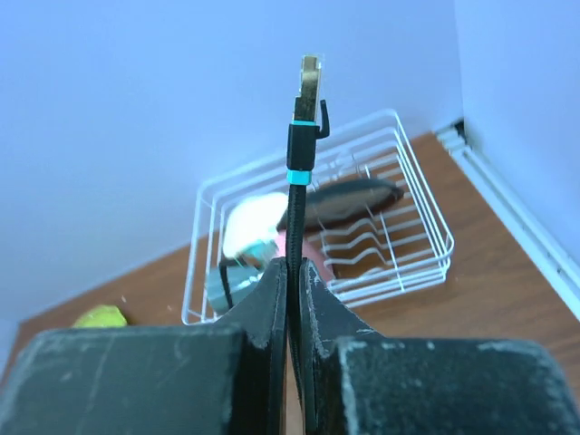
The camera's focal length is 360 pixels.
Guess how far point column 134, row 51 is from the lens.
~0.514 m
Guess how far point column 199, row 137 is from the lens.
~0.633 m
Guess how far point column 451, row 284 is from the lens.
~0.520 m
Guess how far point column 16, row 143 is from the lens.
~0.582 m
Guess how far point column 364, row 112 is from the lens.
~0.657 m
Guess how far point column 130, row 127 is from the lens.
~0.598 m
